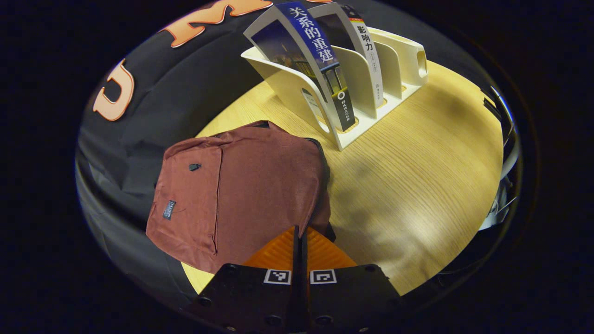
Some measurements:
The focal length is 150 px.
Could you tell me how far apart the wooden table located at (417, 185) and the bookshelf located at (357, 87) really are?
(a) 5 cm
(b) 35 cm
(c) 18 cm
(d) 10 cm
(c) 18 cm
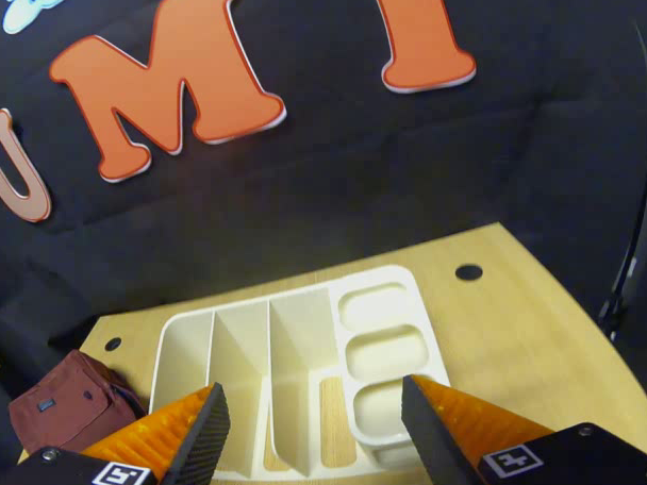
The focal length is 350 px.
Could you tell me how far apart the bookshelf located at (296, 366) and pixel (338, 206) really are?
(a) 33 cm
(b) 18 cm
(a) 33 cm
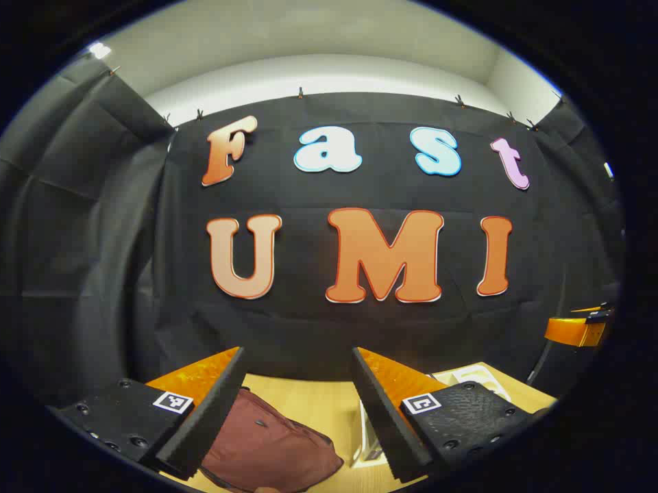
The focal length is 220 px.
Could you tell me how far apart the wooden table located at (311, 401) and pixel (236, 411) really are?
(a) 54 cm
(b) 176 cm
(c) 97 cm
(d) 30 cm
(d) 30 cm
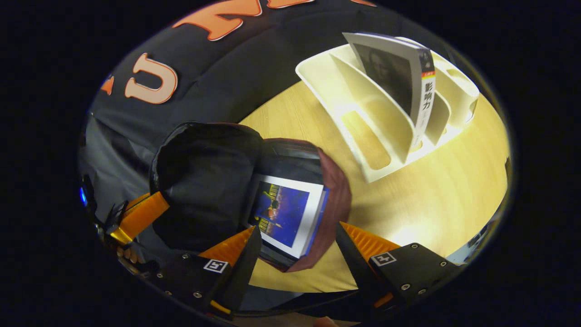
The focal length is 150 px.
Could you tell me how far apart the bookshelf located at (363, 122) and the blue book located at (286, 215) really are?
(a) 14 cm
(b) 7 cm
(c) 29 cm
(c) 29 cm
